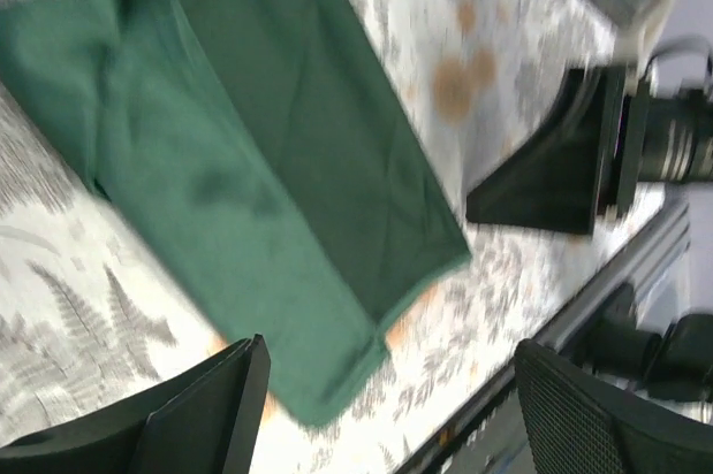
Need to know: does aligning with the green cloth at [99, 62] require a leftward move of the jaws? yes
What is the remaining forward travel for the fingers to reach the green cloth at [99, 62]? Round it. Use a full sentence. Along the gripper's pointing direction, the green cloth at [99, 62] lies ahead of the fingertips by 12 cm.
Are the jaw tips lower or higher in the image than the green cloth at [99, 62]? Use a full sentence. The jaw tips are lower in the image.
